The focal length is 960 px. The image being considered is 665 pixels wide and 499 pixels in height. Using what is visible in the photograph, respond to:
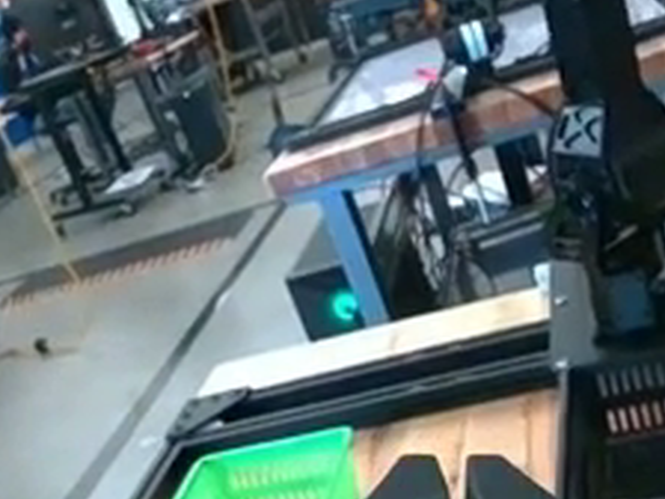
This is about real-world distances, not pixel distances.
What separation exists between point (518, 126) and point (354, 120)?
0.351m

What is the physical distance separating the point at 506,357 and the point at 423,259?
5.491 feet

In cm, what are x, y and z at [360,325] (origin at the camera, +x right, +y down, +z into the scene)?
(6.4, 16.8, 211.2)

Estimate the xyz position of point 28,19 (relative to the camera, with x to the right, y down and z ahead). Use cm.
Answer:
(-165.3, -124.5, 544.7)

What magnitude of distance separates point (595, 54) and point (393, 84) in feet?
4.952

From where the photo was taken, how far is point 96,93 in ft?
18.715

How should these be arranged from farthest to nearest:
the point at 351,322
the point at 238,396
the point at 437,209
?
the point at 437,209
the point at 351,322
the point at 238,396

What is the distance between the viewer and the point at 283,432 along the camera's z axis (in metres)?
0.744

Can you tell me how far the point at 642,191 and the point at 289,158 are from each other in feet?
3.961

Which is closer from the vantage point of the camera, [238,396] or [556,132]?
[556,132]

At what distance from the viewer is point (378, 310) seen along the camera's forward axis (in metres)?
1.831

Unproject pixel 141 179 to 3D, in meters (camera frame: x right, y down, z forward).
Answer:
(-1.141, -0.408, 5.895)

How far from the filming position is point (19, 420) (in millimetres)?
3593

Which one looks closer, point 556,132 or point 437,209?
point 556,132

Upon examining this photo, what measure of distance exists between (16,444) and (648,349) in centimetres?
315.3

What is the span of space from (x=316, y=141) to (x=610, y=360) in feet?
4.250

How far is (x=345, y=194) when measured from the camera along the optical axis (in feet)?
5.789

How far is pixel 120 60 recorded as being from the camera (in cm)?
554.7

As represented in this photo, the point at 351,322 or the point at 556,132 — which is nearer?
the point at 556,132

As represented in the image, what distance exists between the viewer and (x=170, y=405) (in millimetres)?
3200

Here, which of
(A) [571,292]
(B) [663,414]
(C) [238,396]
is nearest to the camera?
(B) [663,414]

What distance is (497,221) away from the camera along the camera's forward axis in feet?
7.504

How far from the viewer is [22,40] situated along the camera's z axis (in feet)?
17.864
